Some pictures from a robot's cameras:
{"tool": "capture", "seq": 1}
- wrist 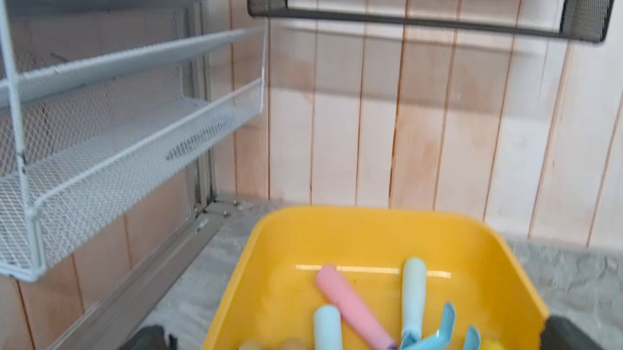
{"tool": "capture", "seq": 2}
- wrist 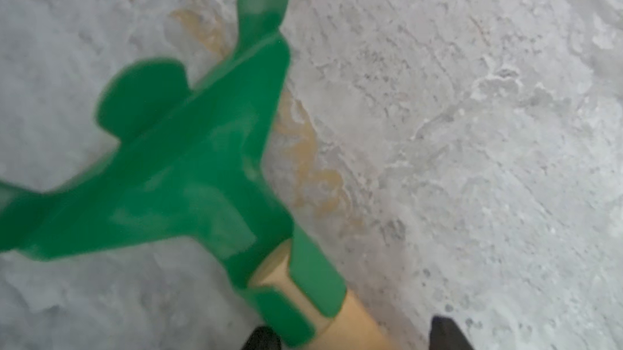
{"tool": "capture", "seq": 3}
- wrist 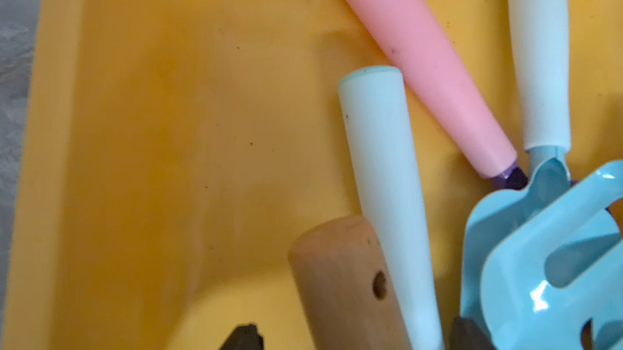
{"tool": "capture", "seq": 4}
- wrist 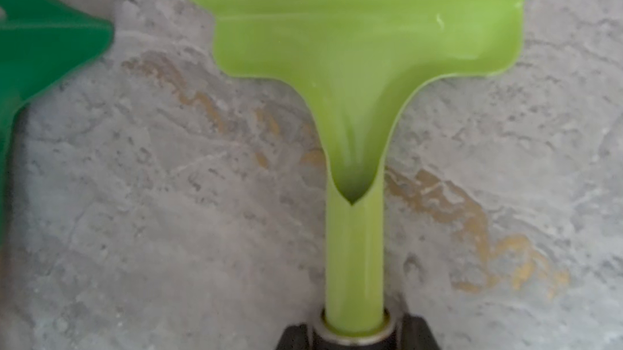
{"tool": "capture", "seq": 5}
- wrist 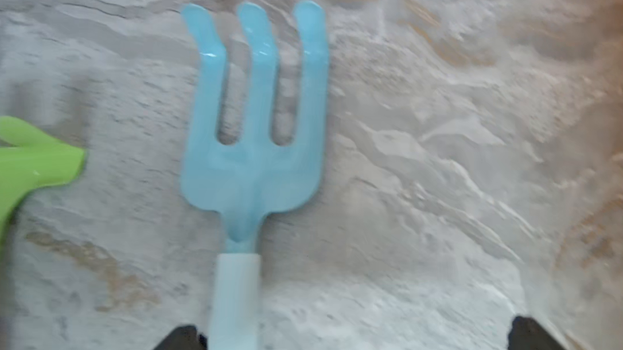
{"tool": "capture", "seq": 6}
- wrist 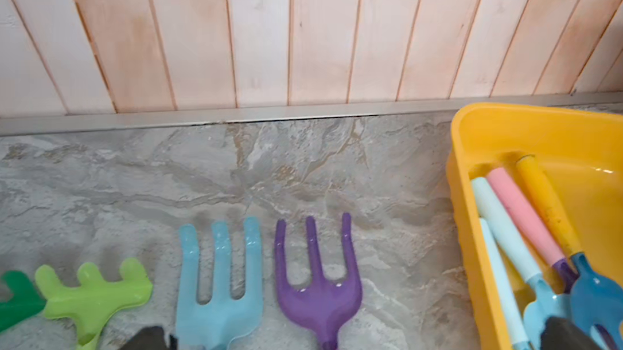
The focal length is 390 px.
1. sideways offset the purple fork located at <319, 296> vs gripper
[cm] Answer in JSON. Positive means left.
{"left_cm": 2.7}
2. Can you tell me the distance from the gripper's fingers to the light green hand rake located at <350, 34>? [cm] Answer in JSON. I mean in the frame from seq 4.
{"value_cm": 6.9}
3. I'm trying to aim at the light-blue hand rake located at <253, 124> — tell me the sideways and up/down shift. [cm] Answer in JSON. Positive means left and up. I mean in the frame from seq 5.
{"left_cm": 4.7, "up_cm": 0.4}
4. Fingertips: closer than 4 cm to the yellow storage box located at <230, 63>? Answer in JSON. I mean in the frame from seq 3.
{"value": false}
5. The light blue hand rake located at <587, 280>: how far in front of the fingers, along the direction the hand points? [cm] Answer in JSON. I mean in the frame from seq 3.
{"value_cm": 3.2}
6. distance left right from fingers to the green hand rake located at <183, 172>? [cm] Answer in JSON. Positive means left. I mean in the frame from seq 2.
{"left_cm": 4.0}
